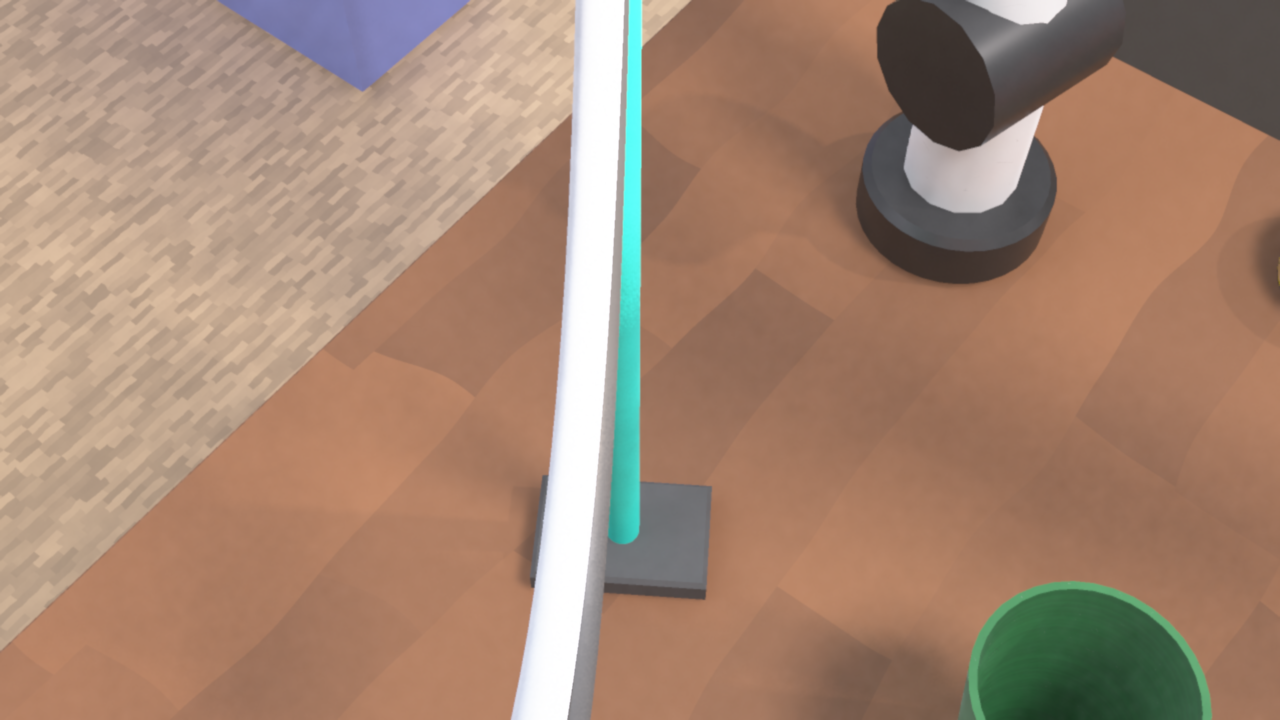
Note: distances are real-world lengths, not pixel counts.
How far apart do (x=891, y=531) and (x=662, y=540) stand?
10.5 cm

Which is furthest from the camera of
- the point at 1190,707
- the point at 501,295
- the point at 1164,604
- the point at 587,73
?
the point at 501,295

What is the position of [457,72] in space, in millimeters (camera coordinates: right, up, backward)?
(-215, 338, -1748)

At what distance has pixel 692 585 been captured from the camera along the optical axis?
63.8 centimetres

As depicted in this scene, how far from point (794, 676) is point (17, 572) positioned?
101.4 centimetres

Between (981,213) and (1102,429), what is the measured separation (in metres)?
0.118

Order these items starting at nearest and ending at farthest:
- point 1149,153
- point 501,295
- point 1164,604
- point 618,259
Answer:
point 618,259 < point 1164,604 < point 501,295 < point 1149,153

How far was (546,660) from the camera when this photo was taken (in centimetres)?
31.2

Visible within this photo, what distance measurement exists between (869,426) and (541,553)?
381 mm

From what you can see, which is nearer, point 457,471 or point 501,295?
point 457,471

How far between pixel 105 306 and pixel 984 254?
1121mm

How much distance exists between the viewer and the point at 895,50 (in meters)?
0.659

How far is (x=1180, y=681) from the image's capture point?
1.711ft

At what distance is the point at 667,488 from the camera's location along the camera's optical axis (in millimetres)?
662

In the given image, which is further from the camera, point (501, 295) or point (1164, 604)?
point (501, 295)

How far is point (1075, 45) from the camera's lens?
24.96 inches

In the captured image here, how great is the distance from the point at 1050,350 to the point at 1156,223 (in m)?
0.102

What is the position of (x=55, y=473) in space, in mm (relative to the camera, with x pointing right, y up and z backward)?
(-574, -111, -1460)

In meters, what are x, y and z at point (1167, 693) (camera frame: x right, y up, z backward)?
(0.188, -0.119, -0.531)

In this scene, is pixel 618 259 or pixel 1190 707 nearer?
pixel 618 259

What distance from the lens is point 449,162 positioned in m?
1.674

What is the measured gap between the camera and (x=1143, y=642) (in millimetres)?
534

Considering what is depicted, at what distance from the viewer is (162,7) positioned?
1804mm
